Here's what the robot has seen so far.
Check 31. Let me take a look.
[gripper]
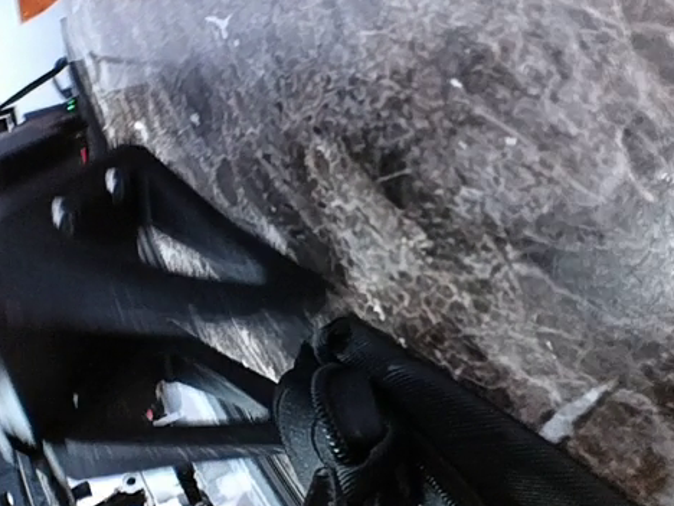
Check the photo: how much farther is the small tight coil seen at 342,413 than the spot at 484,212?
0.02 m.
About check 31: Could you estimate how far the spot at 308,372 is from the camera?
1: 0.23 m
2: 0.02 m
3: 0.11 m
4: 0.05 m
3
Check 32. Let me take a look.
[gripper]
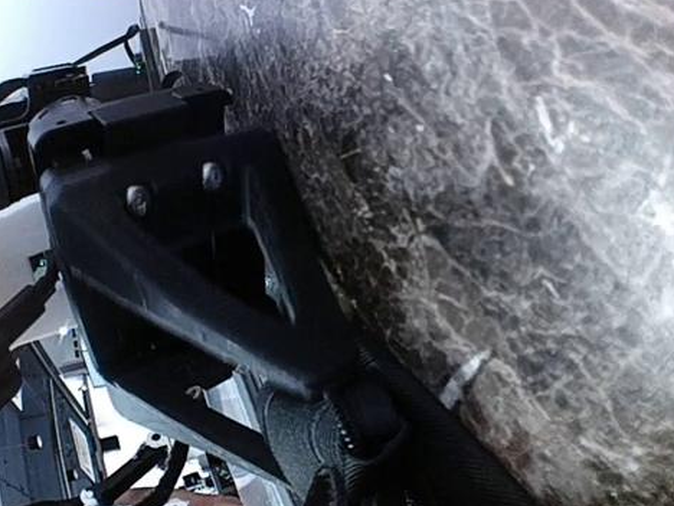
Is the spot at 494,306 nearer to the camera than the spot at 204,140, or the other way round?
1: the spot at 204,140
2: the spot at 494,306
2
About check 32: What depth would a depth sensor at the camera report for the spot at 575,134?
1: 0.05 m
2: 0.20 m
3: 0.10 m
1
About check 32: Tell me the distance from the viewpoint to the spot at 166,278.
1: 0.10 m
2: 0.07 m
1
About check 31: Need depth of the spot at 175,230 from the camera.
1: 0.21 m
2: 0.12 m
2
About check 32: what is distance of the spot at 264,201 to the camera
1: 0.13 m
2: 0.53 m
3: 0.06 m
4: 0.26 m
1
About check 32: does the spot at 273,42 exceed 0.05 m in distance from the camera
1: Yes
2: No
1
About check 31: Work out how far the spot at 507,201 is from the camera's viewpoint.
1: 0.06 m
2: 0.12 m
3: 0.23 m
1
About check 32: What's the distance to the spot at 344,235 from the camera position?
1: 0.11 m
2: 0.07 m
1
